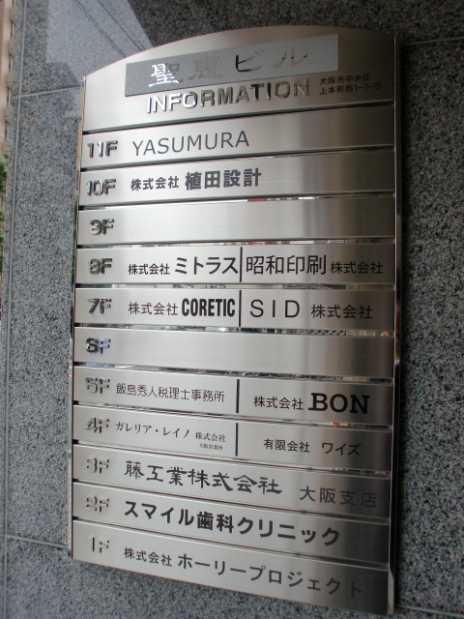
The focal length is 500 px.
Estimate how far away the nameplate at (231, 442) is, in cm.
61.3
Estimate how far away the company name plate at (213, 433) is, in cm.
61.3
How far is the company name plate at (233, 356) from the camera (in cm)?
61.4
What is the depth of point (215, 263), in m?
0.608
